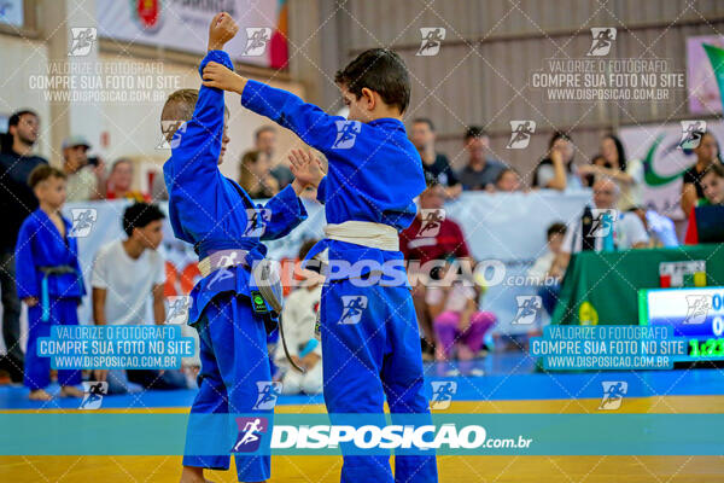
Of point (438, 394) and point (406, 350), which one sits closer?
point (406, 350)

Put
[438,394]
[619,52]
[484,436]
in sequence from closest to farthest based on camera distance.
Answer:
1. [484,436]
2. [438,394]
3. [619,52]

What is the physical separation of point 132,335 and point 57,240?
743 mm

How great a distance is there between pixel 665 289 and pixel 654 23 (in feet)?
31.0

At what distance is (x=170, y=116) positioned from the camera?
9.61ft

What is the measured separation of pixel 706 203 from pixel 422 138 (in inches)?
81.6

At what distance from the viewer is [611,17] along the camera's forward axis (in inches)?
554

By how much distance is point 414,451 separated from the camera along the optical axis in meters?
2.53

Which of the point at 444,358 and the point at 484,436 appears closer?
the point at 484,436

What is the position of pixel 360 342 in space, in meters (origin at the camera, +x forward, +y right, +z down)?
(2.45, 0.00, 0.26)

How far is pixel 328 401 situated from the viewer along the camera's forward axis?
2.45 m

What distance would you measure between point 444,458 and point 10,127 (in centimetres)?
459

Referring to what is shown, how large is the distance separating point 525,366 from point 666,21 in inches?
350

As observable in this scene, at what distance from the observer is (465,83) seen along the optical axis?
1443cm

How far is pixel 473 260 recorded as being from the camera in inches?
294

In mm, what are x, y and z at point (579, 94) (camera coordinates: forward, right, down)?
(7000, 1593, -1072)

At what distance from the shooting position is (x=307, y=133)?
2453mm

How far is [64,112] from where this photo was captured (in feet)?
33.2

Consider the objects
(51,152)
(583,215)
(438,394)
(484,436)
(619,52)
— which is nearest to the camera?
(484,436)

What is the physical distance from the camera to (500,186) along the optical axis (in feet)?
27.3

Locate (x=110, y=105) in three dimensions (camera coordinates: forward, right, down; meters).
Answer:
(11.17, -2.94, -1.58)

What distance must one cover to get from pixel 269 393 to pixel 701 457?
1448 millimetres
